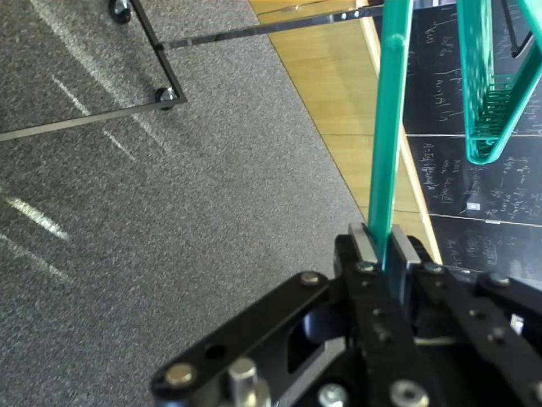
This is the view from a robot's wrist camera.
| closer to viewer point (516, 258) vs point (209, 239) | point (209, 239) |
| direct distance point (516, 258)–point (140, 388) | 11.4 ft |
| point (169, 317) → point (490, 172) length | 7.8 ft |
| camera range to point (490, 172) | 8.9 ft |
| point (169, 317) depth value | 6.6 ft |
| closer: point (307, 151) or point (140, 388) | point (140, 388) |
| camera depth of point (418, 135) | 8.9 ft |
